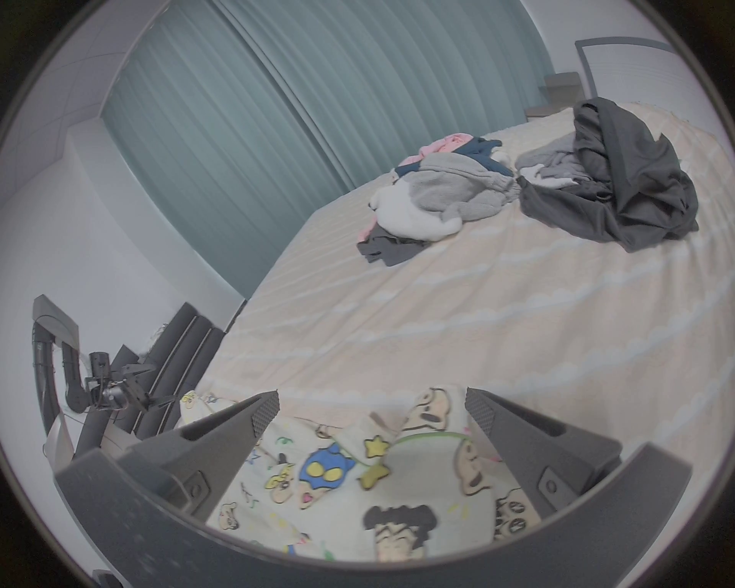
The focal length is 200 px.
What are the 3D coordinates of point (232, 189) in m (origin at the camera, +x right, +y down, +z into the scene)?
(-1.064, -0.824, 1.264)

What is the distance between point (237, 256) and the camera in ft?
5.508

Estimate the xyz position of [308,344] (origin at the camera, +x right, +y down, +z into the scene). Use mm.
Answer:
(-92, 78, 301)

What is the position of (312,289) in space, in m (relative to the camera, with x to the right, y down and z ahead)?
(-0.120, -0.011, 0.431)

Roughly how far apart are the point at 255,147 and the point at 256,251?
889mm

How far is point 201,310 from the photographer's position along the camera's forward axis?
1550 millimetres

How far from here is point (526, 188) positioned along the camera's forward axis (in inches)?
9.52

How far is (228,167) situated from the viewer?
114.2 centimetres

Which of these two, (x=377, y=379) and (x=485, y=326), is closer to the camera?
(x=485, y=326)

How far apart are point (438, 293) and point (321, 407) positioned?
0.196 metres

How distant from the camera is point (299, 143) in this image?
106.8 centimetres

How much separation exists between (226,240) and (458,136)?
6.328 feet

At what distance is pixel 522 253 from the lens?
0.208m

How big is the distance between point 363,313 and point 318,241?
1.586ft

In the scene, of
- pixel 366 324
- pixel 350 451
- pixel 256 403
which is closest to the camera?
pixel 256 403

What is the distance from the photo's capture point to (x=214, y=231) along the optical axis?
148.8 centimetres

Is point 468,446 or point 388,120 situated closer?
point 468,446

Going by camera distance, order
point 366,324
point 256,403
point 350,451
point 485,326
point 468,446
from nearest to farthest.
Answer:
point 256,403 → point 468,446 → point 350,451 → point 485,326 → point 366,324

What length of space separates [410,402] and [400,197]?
0.310m

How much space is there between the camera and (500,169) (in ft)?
0.945

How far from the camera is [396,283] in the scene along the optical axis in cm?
29.4

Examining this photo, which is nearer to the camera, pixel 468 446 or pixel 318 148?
pixel 468 446

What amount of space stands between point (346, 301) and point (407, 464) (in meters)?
0.258
